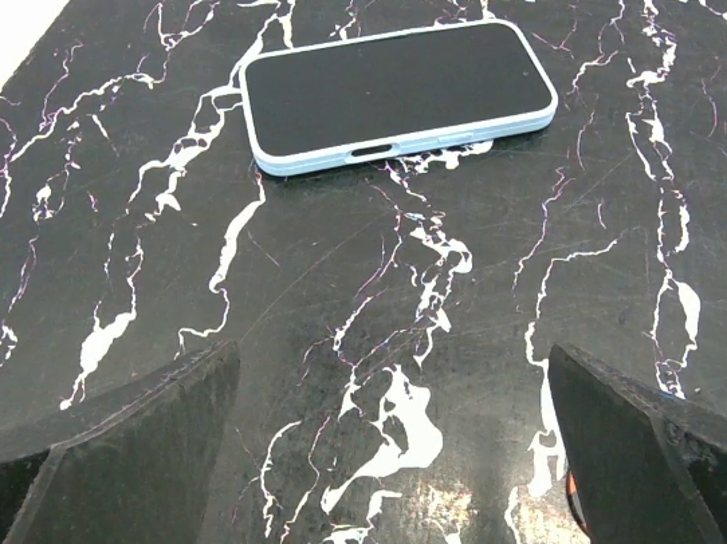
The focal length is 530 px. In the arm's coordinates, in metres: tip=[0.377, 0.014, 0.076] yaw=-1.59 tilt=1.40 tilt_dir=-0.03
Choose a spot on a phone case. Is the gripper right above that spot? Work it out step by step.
Phone case: at (478, 131)
Where the gripper would land: (389, 413)
Gap right in the image ≈ 0.039 m
Gap up in the image ≈ 0.132 m
Image right, in the arm's axes = (cos(yaw), sin(yaw)) = (cos(-1.59), sin(-1.59)) = (-0.019, -1.000)
Image up, in the arm's axes = (-sin(yaw), cos(yaw)) = (1.000, -0.019)
Move = gap right × image right + gap up × image up = 0.039 × (-0.019, -1.000) + 0.132 × (1.000, -0.019) = (0.131, -0.042) m
Target = tip + move = (0.377, 0.014) + (0.131, -0.042) = (0.508, -0.028) m
Distance to move = √(0.131² + (-0.042)²) = 0.138 m
Lined up (within 0.02 m)? 0.138 ≥ 0.02, so no
